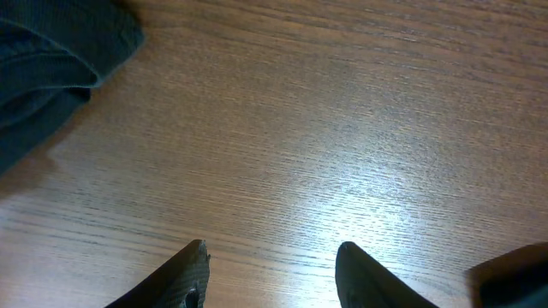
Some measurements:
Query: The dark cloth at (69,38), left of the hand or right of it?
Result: Left.
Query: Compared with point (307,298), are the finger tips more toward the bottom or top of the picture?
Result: Top.
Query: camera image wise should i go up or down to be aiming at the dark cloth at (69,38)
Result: Up.
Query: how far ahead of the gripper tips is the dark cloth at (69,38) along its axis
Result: ~0.080 metres.
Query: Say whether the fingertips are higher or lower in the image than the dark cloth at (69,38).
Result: Lower.
